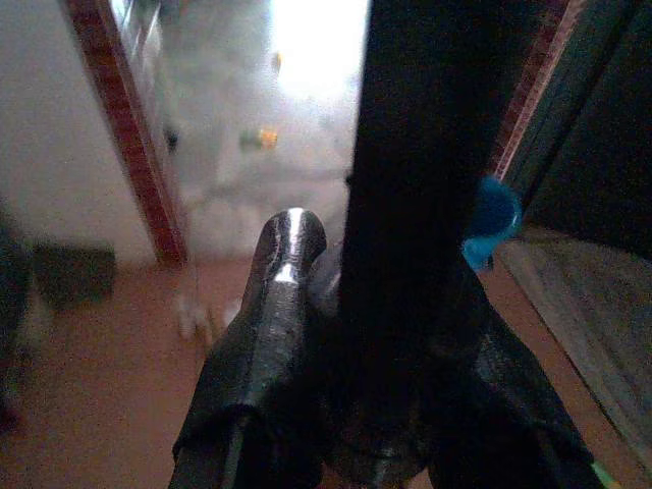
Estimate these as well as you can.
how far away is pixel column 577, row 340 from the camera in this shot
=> approximately 98.9 cm
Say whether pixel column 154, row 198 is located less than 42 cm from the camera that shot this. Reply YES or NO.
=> NO
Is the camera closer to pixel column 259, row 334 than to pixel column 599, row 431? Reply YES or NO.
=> YES
